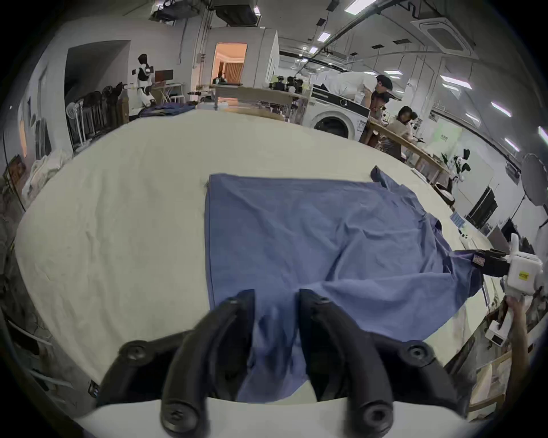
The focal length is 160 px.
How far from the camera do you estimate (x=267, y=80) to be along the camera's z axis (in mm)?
4504

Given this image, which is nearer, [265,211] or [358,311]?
[358,311]

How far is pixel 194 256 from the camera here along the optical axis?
0.573 ft

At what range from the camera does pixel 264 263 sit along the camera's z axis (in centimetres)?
18.9

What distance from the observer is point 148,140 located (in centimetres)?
37.0

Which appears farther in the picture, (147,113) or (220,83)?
(220,83)

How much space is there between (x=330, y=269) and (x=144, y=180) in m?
0.36

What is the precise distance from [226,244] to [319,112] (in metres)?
1.43

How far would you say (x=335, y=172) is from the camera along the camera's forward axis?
41.9cm

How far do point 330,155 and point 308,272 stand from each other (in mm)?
462

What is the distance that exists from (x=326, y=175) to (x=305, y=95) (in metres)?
1.35

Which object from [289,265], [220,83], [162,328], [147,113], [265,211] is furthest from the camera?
[220,83]

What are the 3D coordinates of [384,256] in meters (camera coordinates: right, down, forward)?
(0.189, 0.063, 0.232)

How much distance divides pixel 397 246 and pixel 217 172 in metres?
0.38

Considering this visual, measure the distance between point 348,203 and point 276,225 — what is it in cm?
17.4

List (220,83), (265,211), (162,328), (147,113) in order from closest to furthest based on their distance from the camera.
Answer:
(162,328)
(265,211)
(147,113)
(220,83)

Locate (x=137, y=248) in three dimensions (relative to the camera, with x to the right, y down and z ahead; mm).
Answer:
(-174, 37, 158)

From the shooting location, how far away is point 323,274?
194mm

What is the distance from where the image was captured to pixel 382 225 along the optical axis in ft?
0.95

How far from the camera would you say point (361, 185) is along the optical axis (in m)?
0.38

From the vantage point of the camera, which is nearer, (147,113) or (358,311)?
(358,311)

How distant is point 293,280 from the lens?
180mm

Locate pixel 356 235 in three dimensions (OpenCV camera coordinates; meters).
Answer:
(0.139, 0.027, 0.253)
